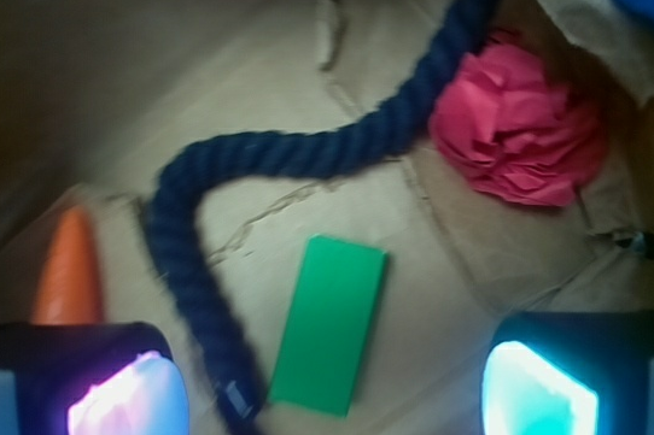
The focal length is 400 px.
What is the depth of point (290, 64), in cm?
17.3
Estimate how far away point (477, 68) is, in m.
0.117
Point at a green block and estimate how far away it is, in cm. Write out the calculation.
Location: (340, 274)
Edges: (307, 406), (349, 243)
Apparent size = √((349 - 307)² + (406 - 243)²) = 168 px
Real size ≈ 6.0 cm
Distance from the camera = focal length · real size / apparent size = 400 · 6.0 / 168 = 14.3 cm
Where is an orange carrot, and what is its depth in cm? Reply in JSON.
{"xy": [70, 282], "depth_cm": 15.7}
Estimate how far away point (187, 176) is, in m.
0.157
